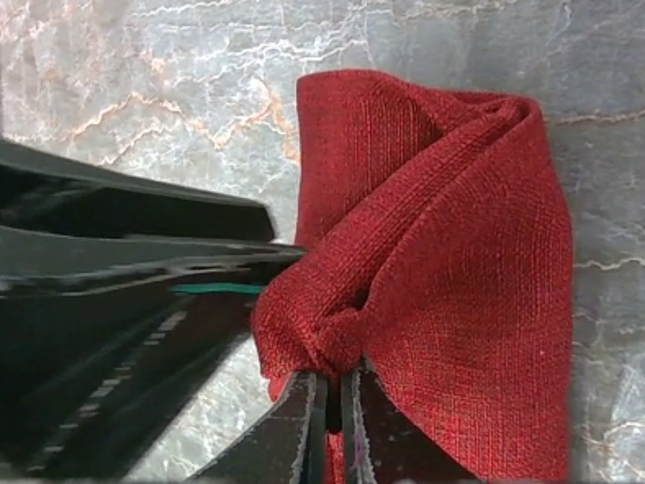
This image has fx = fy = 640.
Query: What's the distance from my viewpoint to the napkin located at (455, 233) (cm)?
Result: 13.3 centimeters
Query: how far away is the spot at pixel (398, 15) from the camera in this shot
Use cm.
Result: 19.1 centimeters
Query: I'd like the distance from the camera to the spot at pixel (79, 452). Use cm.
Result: 13.3 centimeters
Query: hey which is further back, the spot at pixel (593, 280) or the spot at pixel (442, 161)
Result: the spot at pixel (593, 280)
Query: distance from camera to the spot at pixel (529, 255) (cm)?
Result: 14.3 centimeters
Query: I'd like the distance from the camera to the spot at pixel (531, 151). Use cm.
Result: 14.0 centimeters
